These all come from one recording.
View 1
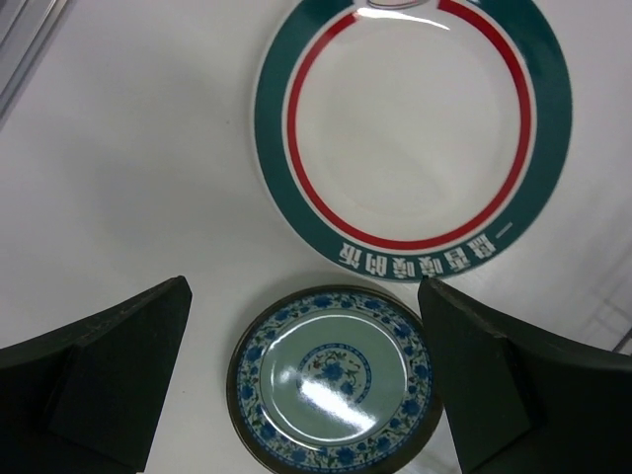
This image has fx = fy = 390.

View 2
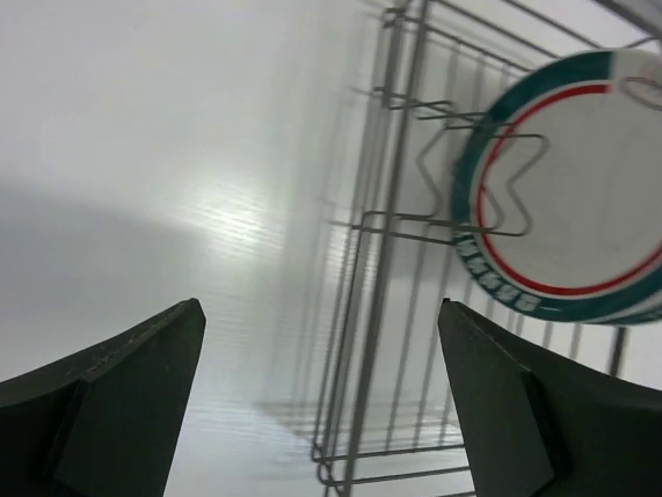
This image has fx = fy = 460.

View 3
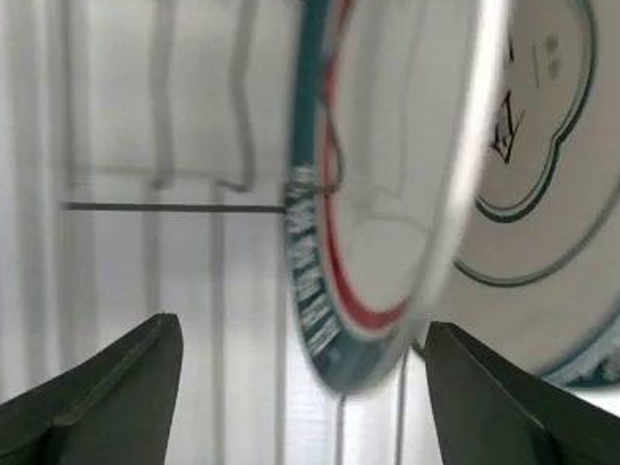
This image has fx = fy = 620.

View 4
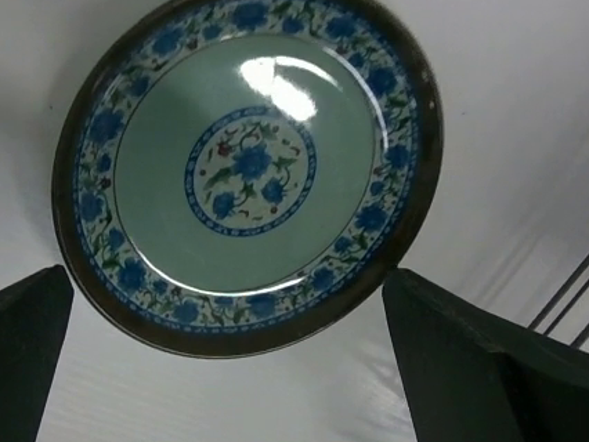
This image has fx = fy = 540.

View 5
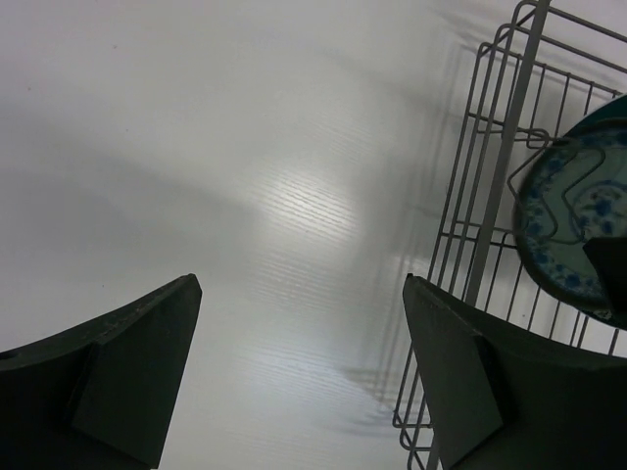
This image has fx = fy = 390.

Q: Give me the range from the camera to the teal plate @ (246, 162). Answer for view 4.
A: approx. 20.4 cm
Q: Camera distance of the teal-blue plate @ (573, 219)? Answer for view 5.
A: approx. 34.2 cm
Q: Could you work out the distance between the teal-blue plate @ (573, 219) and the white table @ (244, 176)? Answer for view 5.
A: approx. 29.3 cm
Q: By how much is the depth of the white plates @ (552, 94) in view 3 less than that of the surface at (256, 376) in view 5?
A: 16.3 cm
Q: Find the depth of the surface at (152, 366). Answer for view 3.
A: approx. 12.1 cm
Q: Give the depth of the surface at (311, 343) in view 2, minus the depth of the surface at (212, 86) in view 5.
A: 7.3 cm
